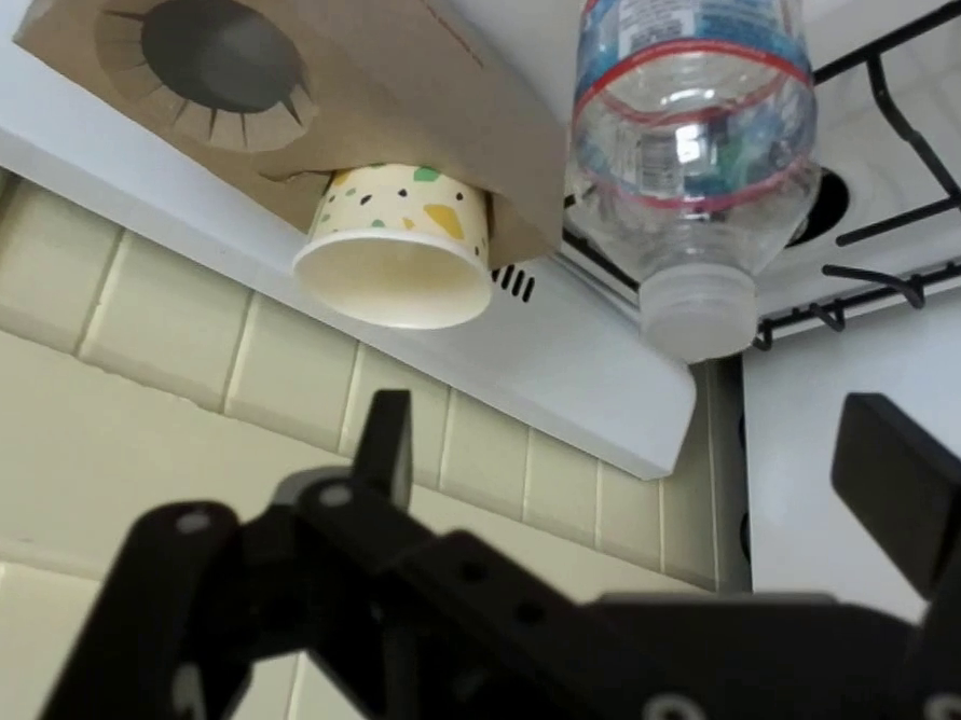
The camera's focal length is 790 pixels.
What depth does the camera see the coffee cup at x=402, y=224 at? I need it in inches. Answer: 12.7 in
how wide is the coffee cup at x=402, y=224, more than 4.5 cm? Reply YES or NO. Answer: YES
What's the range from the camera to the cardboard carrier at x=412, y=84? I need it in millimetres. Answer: 314 mm
